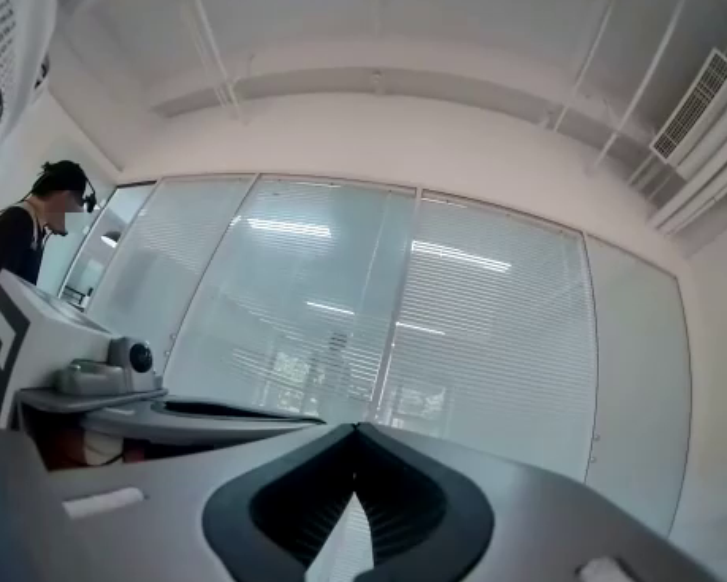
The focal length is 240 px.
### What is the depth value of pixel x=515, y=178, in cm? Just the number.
142.6

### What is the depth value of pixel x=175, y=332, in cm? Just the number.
110.0

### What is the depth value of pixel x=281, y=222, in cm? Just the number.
134.5

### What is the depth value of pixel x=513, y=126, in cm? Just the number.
167.8

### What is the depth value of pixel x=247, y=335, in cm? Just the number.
109.6

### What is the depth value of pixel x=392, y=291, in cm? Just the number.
116.8

